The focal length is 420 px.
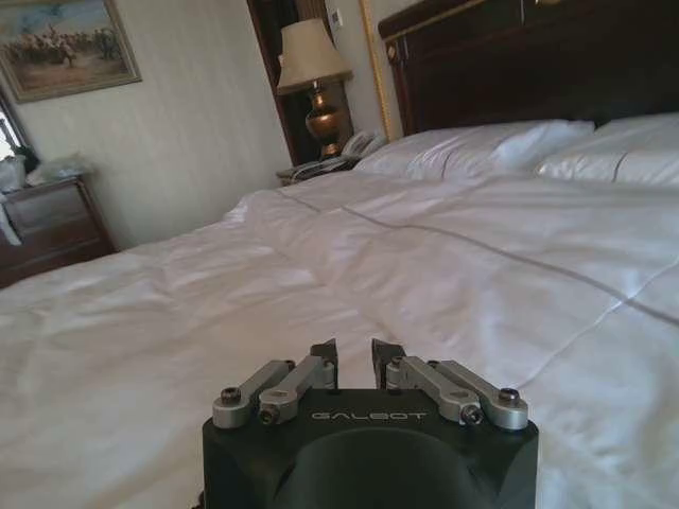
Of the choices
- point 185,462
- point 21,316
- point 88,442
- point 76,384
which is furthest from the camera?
point 21,316

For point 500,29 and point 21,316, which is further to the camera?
point 500,29

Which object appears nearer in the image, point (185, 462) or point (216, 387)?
point (185, 462)

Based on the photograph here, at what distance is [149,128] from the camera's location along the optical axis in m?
3.140

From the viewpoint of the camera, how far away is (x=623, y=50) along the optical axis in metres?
1.125

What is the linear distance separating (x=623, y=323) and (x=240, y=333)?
50.7 cm

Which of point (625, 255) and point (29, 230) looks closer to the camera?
point (625, 255)

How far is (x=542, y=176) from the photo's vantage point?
84.4 centimetres

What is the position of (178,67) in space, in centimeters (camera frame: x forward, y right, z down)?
(314.8, -118.6, -145.4)

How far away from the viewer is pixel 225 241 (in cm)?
129.4

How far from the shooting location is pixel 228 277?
3.040ft

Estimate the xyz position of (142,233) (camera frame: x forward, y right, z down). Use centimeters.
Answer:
(325.6, -150.6, -18.8)

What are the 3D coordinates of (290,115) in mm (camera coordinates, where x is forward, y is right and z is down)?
(3497, -372, -1204)

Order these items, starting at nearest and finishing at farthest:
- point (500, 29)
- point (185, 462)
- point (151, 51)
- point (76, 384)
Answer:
point (185, 462)
point (76, 384)
point (500, 29)
point (151, 51)

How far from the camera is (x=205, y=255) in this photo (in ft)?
3.830

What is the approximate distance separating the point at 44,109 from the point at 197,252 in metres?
2.466

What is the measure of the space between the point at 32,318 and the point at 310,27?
1864 millimetres

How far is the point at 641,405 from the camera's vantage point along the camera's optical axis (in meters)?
0.337

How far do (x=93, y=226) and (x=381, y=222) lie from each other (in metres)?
2.464

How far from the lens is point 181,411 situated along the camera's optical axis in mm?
524

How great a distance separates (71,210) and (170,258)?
1.817 metres

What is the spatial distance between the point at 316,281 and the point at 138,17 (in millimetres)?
3116

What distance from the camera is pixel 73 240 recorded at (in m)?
2.642
